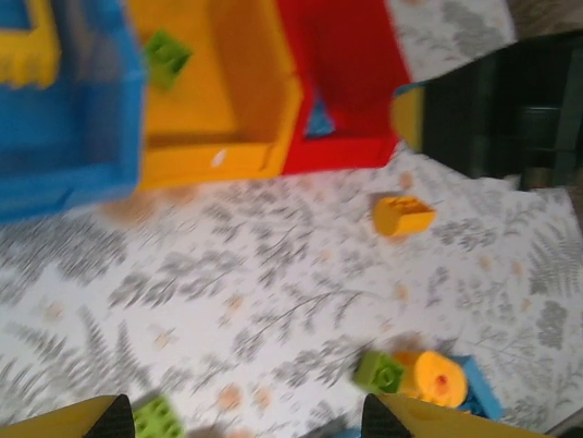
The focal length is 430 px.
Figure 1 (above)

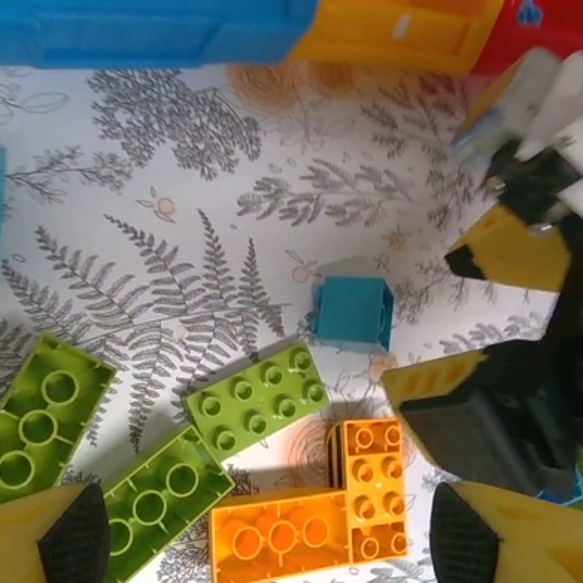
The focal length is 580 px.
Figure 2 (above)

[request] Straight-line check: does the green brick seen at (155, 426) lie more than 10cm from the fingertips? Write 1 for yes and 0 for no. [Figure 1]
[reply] 1
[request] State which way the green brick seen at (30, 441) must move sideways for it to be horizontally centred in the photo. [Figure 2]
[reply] Right.
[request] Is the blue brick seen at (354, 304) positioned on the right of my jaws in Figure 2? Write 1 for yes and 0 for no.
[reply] 1
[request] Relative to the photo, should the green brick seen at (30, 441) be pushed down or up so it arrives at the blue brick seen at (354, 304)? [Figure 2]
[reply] Up.
